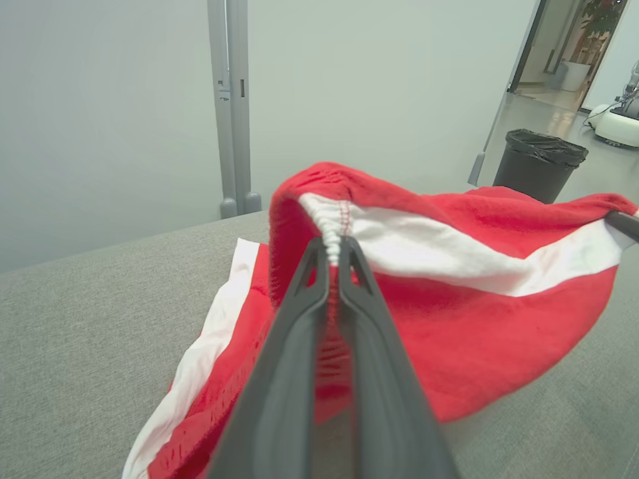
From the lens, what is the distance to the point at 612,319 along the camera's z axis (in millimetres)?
384

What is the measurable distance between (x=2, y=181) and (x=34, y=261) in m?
0.165

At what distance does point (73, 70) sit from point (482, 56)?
109.2cm

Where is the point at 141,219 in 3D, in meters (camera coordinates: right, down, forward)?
(-0.377, -0.042, 0.686)

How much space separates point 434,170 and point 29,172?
44.06 inches

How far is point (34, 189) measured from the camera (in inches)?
21.86

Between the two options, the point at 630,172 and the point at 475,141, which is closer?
the point at 475,141

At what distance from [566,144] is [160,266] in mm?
1292

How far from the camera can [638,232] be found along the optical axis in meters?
0.218

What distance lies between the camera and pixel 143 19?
51.4cm

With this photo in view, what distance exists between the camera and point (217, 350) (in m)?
0.279

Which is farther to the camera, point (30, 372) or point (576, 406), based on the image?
point (576, 406)

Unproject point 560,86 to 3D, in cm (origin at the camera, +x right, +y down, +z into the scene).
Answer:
(295.9, -187.9, 380.1)

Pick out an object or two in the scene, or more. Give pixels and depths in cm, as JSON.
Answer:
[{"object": "black lined waste bin", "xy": [536, 162], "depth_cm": 112.8}]

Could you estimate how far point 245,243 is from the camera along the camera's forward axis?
0.388m

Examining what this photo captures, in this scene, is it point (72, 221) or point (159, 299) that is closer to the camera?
point (159, 299)

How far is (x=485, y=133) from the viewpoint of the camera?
1218 millimetres

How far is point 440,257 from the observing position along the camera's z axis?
13.1 centimetres
